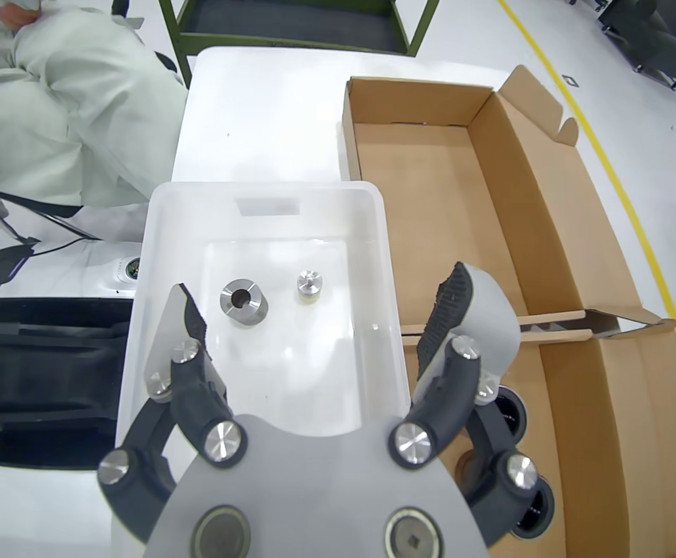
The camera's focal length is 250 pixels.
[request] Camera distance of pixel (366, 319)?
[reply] roughly 10.0 inches
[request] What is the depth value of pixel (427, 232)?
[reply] roughly 12.9 inches
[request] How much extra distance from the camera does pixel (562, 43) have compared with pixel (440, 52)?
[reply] roughly 12.7 inches
